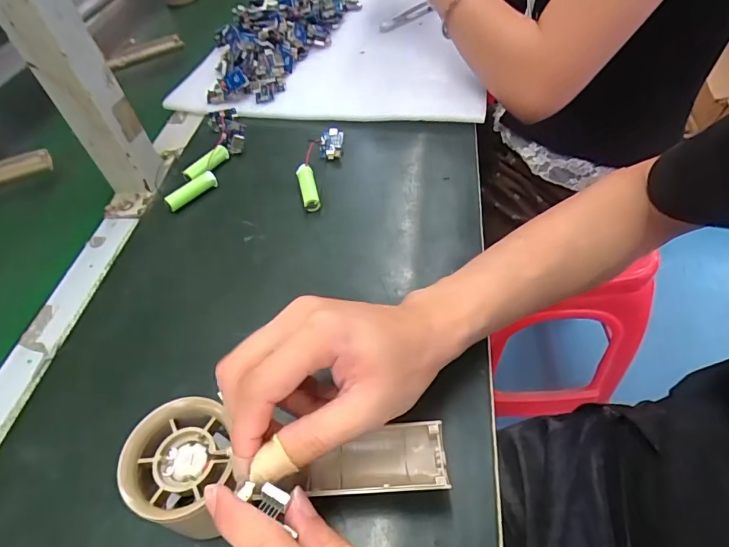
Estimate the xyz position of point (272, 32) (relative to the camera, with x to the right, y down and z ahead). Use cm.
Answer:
(-11.1, -28.8, 53.9)

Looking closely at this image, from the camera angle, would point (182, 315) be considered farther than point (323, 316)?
Yes

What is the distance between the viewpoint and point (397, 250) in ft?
1.195

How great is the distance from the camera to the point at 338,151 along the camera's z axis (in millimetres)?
445

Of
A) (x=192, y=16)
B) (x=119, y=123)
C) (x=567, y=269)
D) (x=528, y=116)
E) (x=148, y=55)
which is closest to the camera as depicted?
(x=567, y=269)

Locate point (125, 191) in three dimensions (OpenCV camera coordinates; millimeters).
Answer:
(-225, -78, 426)

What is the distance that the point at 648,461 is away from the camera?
0.356 metres

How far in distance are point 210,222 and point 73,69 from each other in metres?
0.149

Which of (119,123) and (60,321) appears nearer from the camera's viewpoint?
(60,321)

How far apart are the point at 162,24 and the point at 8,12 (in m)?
0.646

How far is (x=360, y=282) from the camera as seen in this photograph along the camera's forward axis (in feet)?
1.138

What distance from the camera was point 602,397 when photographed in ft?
3.002

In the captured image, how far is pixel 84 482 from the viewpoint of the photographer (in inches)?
10.42

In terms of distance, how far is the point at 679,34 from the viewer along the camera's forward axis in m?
0.444

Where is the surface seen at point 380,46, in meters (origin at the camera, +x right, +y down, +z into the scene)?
(0.021, -0.303, 0.602)

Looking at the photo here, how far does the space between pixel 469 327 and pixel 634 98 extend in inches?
15.75

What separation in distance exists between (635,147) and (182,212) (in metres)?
0.541

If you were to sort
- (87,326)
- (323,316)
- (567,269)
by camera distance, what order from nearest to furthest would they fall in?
(323,316) → (567,269) → (87,326)

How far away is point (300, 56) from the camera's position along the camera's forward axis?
569mm

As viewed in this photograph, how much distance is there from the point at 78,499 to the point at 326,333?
0.187 m

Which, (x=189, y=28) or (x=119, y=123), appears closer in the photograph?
(x=119, y=123)

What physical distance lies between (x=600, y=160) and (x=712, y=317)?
1000 mm

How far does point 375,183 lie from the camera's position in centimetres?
41.9
